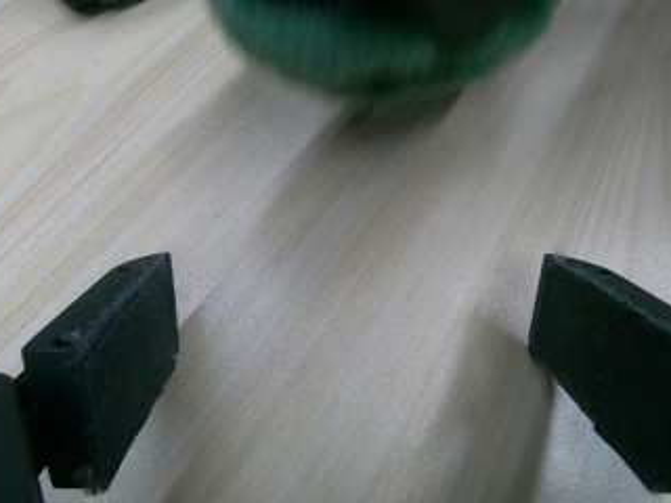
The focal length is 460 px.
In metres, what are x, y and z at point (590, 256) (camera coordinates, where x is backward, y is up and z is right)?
(-0.117, -0.001, 0.064)

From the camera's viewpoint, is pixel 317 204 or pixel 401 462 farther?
pixel 317 204

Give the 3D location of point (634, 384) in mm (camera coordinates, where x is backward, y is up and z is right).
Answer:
(-68, -20, 44)

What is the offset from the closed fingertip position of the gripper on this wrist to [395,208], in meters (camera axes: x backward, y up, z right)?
(-0.008, 0.019, 0.011)

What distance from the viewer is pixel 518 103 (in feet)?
0.465

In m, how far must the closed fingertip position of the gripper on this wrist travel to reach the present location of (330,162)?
0.036

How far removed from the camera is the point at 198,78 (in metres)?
0.142

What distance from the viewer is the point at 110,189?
4.77 inches

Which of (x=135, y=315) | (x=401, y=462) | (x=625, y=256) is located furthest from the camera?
(x=625, y=256)

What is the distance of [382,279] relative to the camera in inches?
4.40

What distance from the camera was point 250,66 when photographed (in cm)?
14.5

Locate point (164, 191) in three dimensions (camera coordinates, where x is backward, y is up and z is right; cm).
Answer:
(-12.1, 1.6, -4.6)

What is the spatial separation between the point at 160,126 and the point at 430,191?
0.081 m

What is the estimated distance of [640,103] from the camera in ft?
0.470

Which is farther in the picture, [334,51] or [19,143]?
[19,143]

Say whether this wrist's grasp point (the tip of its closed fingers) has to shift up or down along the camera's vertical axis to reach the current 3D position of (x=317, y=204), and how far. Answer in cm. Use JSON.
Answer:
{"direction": "up", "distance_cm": 2.0}

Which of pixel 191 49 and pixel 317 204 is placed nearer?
pixel 317 204

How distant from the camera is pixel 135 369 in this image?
2.67 inches

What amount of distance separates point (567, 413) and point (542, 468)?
1.3cm

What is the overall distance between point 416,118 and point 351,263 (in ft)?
0.173

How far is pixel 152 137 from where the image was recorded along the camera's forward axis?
130 millimetres

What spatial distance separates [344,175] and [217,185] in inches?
1.39

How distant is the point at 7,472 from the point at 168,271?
0.050m

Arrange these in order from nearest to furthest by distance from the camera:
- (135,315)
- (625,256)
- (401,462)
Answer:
(135,315) < (401,462) < (625,256)

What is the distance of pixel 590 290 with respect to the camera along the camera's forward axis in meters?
0.075

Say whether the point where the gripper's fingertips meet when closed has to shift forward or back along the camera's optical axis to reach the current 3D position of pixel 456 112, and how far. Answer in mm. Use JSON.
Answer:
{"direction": "forward", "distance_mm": 25}

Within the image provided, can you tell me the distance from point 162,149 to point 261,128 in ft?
0.095
